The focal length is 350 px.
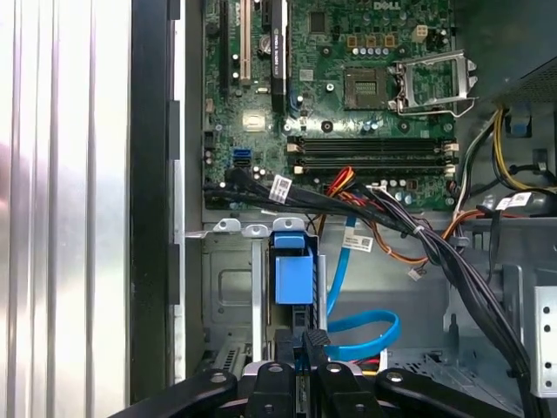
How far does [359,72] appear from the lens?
337 mm

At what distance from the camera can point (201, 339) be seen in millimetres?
321

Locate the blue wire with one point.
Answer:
(373, 349)

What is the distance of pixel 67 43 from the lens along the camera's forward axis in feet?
1.171

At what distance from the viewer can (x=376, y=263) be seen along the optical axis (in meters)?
0.348

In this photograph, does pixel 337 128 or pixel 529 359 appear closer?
pixel 529 359

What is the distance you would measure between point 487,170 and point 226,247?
273mm

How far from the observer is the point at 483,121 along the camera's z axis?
34.3cm

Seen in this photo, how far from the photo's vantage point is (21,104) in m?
0.355

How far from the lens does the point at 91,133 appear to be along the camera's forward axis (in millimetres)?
355

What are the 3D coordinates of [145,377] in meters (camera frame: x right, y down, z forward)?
(-0.066, 0.084, 0.174)

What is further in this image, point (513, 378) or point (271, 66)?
point (271, 66)

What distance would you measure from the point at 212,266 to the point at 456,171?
10.23 inches

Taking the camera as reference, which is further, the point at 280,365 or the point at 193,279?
the point at 193,279

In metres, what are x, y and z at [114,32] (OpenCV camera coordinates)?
(-0.170, -0.189, 0.359)

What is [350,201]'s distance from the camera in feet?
0.937

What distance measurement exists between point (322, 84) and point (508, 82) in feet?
0.511

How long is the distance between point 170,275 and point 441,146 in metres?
0.270
